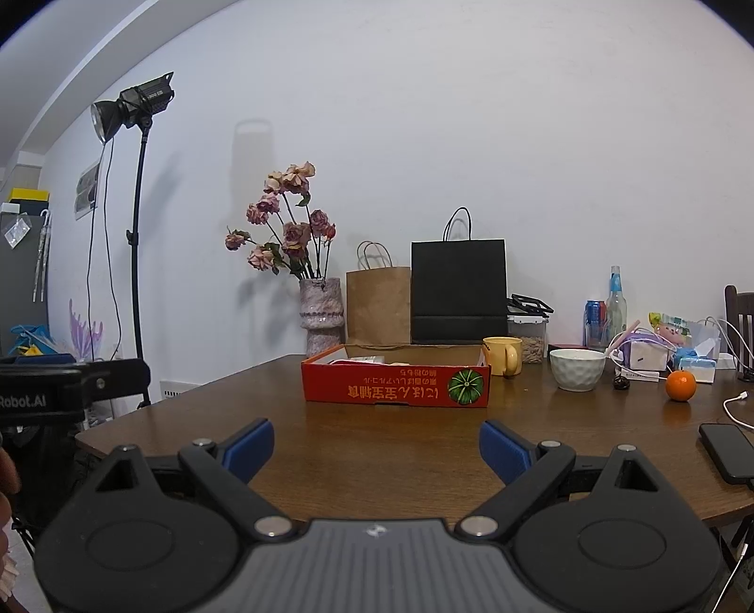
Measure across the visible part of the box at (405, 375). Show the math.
True size ≈ 32.5 cm
Edge pixels: (302, 375), (489, 376)
Size in the image = √((489 - 302)² + (376 - 375)²) = 187 px
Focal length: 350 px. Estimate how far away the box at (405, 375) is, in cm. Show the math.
Depth = focal length · true size / size in the image = 350 · 32.5 / 187 = 60.8 cm
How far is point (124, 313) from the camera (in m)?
1.46
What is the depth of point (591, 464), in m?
0.08
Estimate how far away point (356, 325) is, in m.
1.05
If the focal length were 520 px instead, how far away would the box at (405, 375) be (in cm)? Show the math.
Depth = focal length · true size / size in the image = 520 · 32.5 / 187 = 90.4 cm
